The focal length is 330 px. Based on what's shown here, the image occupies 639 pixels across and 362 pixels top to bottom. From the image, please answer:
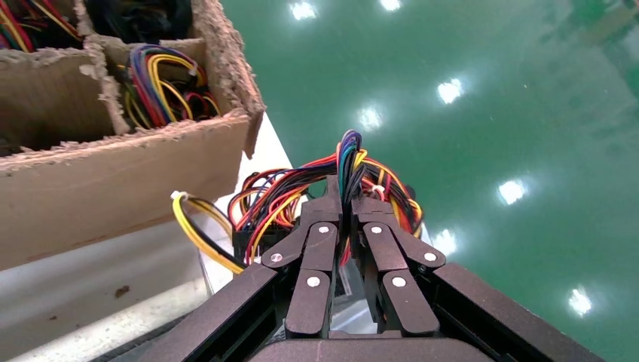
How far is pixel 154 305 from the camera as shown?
278 millimetres

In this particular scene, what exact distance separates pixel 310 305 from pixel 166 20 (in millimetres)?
327

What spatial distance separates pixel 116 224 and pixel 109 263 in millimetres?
147

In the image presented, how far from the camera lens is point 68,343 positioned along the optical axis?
0.249 m

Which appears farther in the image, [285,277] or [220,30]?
[220,30]

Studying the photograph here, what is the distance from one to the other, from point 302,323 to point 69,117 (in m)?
0.335

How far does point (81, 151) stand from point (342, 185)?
0.582ft

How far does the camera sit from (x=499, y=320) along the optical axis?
7.6 centimetres

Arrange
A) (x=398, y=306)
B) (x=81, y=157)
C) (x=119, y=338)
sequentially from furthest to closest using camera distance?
(x=119, y=338), (x=81, y=157), (x=398, y=306)

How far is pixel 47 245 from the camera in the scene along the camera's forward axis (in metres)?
0.283

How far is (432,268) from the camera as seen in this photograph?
0.312 feet

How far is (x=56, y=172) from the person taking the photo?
0.207 m

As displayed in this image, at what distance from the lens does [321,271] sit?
93mm

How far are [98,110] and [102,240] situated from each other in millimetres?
188

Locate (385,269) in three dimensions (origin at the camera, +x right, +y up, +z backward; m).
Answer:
(0.018, -0.024, -0.093)

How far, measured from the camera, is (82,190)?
0.233m

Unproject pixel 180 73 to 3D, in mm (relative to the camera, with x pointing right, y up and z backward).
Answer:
(-132, 104, -306)

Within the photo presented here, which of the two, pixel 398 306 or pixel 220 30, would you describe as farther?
pixel 220 30

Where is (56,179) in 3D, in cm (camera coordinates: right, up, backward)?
(-17.3, 0.4, -21.2)

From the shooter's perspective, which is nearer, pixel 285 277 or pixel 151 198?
pixel 285 277

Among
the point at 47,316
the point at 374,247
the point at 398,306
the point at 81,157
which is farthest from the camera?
the point at 47,316

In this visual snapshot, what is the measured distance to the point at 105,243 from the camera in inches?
16.41

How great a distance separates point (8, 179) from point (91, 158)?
1.71 inches
